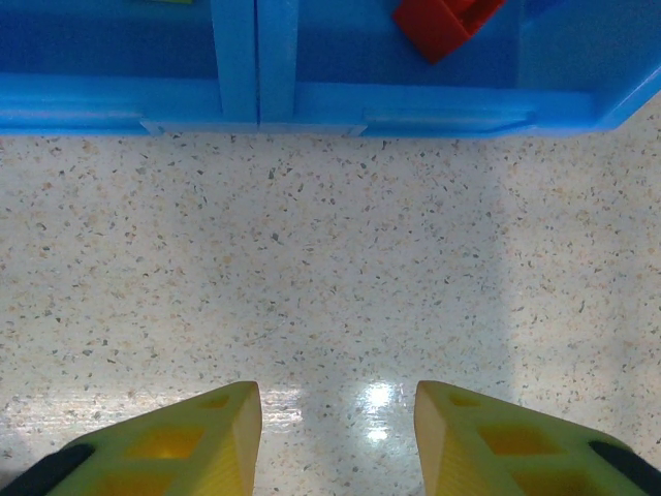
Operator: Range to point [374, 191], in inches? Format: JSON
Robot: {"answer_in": 8.4}
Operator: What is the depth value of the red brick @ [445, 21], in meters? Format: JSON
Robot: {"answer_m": 0.169}
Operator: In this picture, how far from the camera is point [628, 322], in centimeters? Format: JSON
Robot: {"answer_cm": 25.4}
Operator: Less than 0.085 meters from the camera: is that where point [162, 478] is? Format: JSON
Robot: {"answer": true}
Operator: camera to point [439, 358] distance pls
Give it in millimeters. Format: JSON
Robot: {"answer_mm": 234}
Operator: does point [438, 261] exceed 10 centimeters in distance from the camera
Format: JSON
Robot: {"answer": true}
